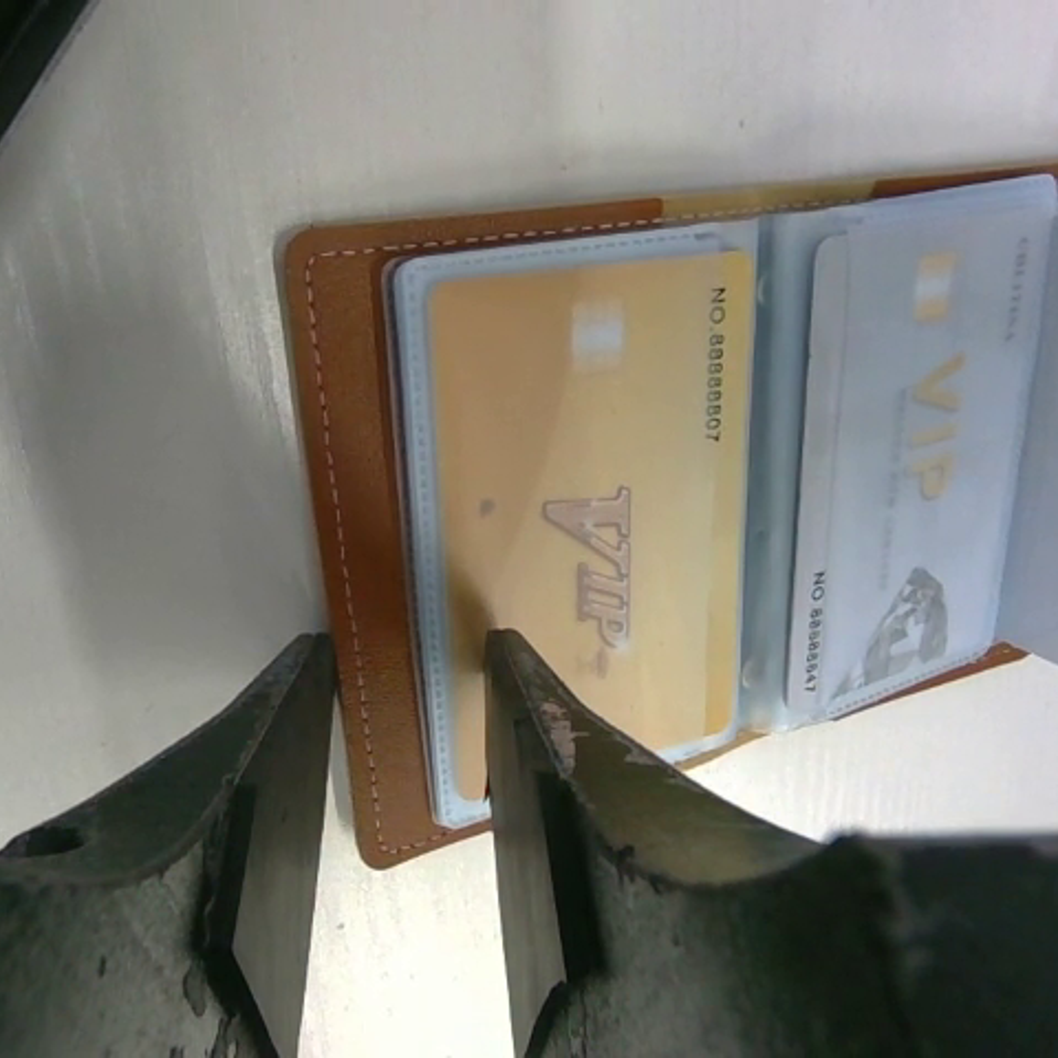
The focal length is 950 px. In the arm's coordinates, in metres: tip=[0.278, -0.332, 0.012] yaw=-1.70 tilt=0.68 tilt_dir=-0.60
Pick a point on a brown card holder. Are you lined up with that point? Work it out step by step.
Brown card holder: at (340, 254)
Spot straight below the gripper: (403, 650)
Error right in the picture ≈ -0.009 m
Error up in the picture ≈ 0.059 m
Picture right, in the arm's axes = (cos(yaw), sin(yaw)) = (cos(-1.70), sin(-1.70)) = (-0.129, -0.992)
Picture up, in the arm's axes = (-sin(yaw), cos(yaw)) = (0.992, -0.129)
Move = error right × picture right + error up × picture up = -0.009 × (-0.129, -0.992) + 0.059 × (0.992, -0.129) = (0.060, 0.001) m
Goal = tip + move = (0.278, -0.332) + (0.060, 0.001) = (0.338, -0.331) m
Length of the move = √(0.060² + 0.001²) = 0.060 m
Lined up (within 0.02 m)? 0.060 ≥ 0.02, so no
